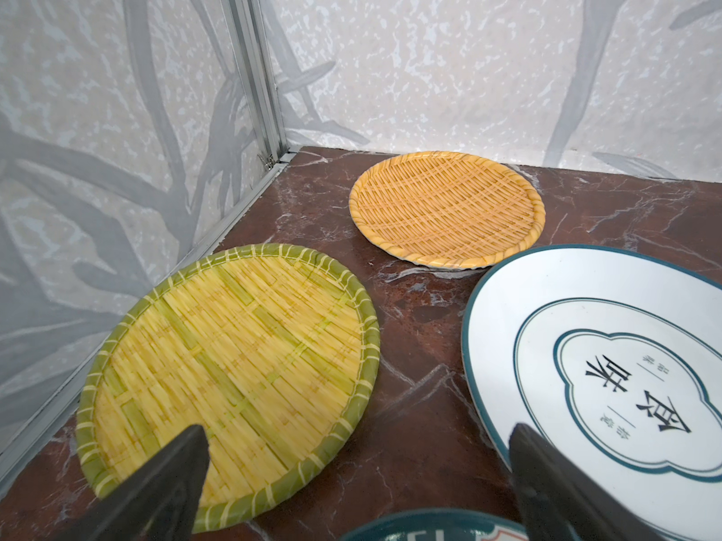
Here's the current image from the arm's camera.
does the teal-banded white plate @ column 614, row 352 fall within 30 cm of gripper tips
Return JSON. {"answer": true}
